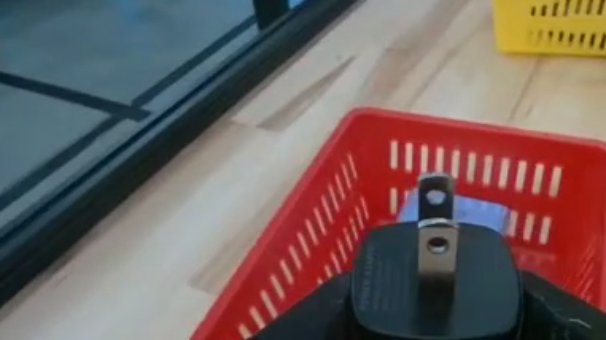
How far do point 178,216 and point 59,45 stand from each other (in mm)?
2693

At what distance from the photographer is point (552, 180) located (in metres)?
0.209

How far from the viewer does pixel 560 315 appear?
0.074 metres

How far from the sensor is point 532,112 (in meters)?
0.303

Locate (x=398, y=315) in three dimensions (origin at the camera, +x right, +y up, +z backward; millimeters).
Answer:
(16, -24, -83)

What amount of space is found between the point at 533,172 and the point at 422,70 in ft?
0.572

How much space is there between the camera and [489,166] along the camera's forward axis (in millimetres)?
217

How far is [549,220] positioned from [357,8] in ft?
0.994

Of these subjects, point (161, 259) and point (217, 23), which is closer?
point (161, 259)

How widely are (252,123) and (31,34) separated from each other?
9.408ft

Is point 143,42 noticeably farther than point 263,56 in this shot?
Yes

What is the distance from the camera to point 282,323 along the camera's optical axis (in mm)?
79

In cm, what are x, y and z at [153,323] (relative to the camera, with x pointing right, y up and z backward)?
(-6.4, -6.7, -23.1)

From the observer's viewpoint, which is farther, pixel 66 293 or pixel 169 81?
pixel 169 81

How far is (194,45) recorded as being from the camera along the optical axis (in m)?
2.482

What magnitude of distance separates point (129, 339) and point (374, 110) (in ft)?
0.471

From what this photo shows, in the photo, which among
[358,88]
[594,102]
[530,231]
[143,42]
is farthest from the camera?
[143,42]

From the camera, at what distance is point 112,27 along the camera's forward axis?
2751 mm

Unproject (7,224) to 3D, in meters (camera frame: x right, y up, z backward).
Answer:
(-0.142, -0.028, -0.274)

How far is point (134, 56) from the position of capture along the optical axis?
2.481 meters

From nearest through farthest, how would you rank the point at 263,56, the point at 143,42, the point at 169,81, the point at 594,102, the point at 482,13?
the point at 594,102 → the point at 263,56 → the point at 482,13 → the point at 169,81 → the point at 143,42

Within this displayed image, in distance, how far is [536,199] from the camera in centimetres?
20.4

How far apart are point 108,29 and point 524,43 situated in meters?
2.707
